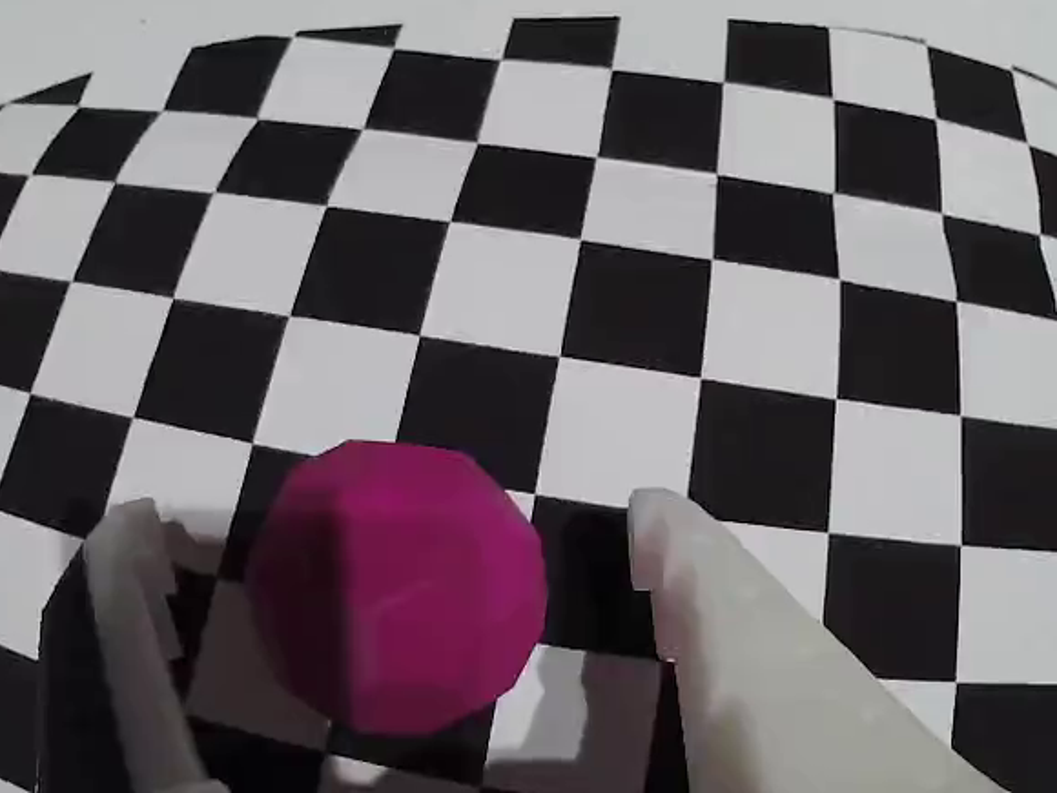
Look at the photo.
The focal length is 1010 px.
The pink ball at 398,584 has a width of 3.2 cm.
